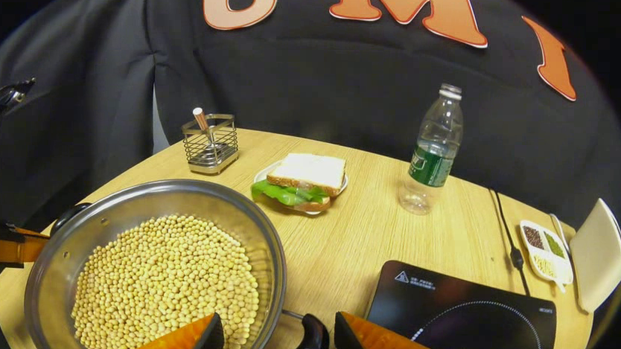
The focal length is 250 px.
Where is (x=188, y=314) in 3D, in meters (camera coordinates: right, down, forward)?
(-0.105, 0.136, 0.153)

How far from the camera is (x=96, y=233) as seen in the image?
18.9 centimetres

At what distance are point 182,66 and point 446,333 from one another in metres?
0.913

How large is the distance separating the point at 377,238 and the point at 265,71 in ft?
1.786

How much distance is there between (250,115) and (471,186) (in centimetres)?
63.5

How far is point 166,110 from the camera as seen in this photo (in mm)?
719

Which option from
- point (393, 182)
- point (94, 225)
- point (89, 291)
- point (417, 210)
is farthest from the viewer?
point (393, 182)

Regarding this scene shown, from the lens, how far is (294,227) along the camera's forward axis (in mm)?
316

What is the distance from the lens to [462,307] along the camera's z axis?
15.1 cm

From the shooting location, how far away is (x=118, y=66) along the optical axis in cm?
48.7

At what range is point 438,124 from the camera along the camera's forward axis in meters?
0.291

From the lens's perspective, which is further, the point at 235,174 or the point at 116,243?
the point at 235,174

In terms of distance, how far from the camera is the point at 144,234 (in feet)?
0.735

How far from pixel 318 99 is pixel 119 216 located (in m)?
0.526

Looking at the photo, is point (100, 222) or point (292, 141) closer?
point (100, 222)

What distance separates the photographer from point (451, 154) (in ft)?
0.984

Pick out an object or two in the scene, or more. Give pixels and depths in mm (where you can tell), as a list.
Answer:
- induction cooktop (470,315)
- wire holder (210,144)
- sandwich (306,177): 342 mm
- steel pot (97,233): 191 mm
- water bottle (432,151)
- divided dish (545,251)

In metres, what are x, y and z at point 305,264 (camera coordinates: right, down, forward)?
(-0.004, 0.118, 0.259)
